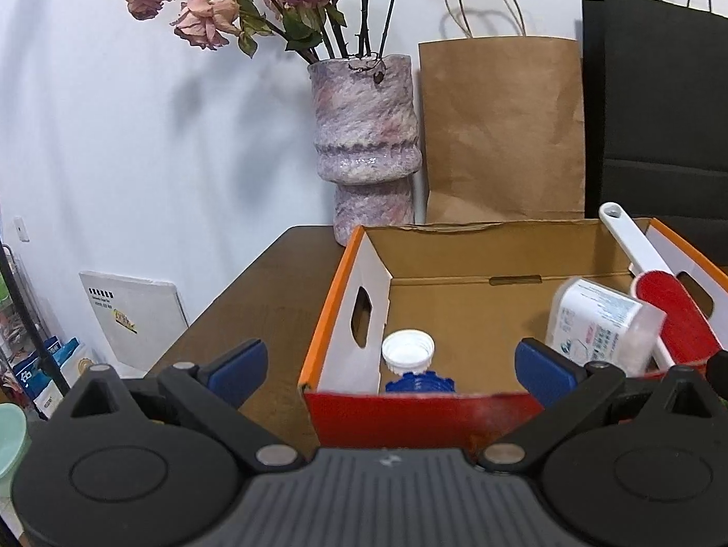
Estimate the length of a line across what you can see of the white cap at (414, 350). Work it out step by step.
Actual size ≈ 4.0 cm
Endpoints: (382, 354), (434, 348)
Size in pixels = √((434 - 382)² + (354 - 348)²) = 52 px
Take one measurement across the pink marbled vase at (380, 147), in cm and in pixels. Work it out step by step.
Actual size ≈ 12.0 cm
Endpoints: (318, 154), (418, 143)
Size in pixels = √((418 - 318)² + (154 - 143)²) = 101 px
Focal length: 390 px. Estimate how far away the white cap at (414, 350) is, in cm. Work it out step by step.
Depth = focal length · actual size / size in pixels = 390 · 4.0 / 52 = 30.0 cm
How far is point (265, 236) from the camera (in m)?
0.661
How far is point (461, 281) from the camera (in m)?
0.408
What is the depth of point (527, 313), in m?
0.352
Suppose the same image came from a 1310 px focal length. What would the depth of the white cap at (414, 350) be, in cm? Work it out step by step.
Depth = focal length · actual size / size in pixels = 1310 · 4.0 / 52 = 100.8 cm
